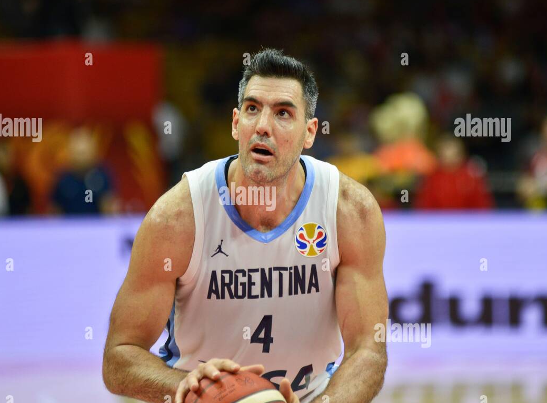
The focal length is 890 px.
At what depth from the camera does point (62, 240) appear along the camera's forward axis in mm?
8261

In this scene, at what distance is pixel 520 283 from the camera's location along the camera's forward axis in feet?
27.0

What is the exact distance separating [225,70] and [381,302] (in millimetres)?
12139

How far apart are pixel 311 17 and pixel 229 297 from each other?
43.2 ft

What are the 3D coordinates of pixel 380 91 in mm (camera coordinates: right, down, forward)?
(1841, -1887, 15536)

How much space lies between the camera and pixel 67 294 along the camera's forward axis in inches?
316

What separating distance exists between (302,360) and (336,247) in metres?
0.54

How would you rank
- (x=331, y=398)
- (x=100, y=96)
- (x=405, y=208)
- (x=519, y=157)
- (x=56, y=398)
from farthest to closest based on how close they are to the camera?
(x=519, y=157) > (x=100, y=96) > (x=405, y=208) > (x=56, y=398) > (x=331, y=398)

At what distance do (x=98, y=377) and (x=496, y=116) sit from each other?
9221 millimetres

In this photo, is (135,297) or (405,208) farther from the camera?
(405,208)

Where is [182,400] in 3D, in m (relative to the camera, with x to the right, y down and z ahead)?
(-0.34, 0.75, 3.34)

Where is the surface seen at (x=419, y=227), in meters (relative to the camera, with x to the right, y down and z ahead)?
(1.38, 0.25, 8.46)

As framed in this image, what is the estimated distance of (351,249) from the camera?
3.89m

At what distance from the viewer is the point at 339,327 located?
3.99 m

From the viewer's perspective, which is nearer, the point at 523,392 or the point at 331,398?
the point at 331,398

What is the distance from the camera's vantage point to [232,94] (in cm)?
1553

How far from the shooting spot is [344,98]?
15539 mm

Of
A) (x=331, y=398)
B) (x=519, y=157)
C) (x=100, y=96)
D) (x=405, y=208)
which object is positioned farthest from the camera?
(x=519, y=157)

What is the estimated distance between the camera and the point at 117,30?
52.3ft

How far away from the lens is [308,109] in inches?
155

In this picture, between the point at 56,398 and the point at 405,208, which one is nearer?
the point at 56,398

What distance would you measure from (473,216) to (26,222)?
4214 millimetres

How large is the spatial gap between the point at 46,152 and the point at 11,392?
410 cm
